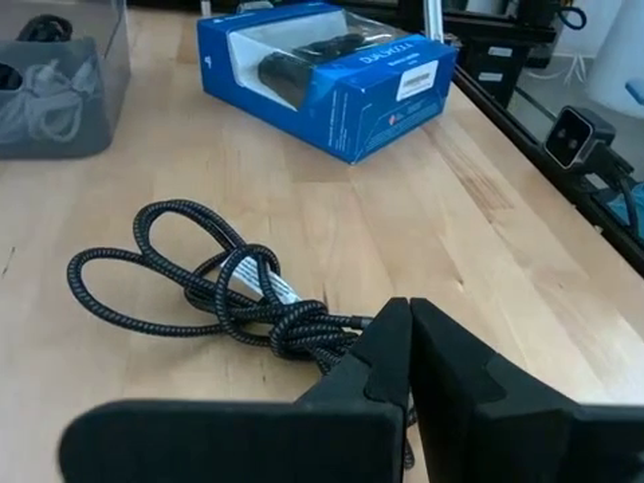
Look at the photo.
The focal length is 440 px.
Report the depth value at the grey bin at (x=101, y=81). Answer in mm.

316

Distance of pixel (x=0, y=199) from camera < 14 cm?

No

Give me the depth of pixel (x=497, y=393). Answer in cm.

5.8

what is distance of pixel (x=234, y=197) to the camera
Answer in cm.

31.8

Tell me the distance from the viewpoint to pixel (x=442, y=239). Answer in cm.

30.4

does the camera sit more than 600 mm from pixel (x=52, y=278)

No

